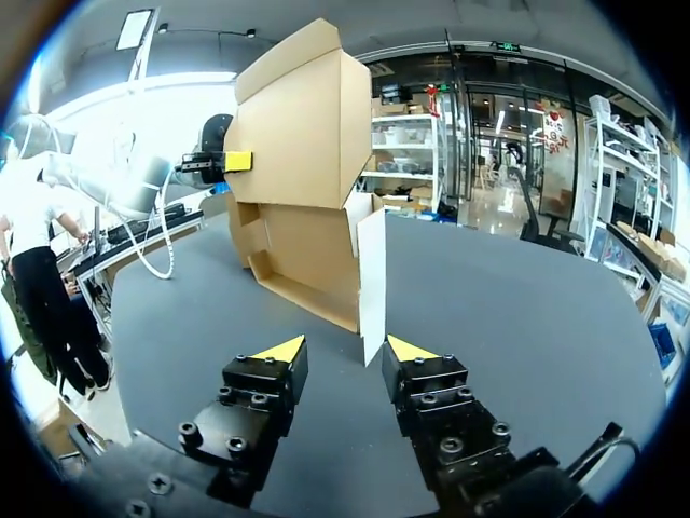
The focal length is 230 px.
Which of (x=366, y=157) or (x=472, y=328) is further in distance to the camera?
(x=472, y=328)

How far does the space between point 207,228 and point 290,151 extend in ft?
2.20

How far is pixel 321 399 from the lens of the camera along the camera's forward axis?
0.16 metres

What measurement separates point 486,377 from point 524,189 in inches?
59.58

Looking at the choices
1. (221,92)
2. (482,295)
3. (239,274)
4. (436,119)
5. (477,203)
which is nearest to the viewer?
(482,295)

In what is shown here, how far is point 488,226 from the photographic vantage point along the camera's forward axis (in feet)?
8.82

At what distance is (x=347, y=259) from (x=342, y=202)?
87mm

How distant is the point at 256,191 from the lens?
242mm

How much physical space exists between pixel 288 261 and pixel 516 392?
32.4 cm

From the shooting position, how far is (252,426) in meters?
0.05

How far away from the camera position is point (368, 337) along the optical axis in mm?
186

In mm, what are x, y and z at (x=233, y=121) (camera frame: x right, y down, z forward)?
(-160, -193, 246)

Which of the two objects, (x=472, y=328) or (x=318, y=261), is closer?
(x=472, y=328)

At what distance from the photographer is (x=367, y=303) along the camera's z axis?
0.572 feet

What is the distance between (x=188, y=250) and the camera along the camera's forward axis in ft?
1.64

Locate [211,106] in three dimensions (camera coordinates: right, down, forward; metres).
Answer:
(-2.020, -2.278, 2.350)

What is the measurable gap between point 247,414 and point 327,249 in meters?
0.21

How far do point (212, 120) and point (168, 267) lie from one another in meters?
0.35

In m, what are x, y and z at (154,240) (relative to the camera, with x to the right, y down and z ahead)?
(-1.112, -0.111, 0.955)

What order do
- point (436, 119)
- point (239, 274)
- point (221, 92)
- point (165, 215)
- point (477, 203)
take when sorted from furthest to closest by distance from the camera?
point (477, 203) → point (221, 92) → point (436, 119) → point (165, 215) → point (239, 274)

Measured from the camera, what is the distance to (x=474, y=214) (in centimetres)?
323.4

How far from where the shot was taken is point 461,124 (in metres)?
2.06
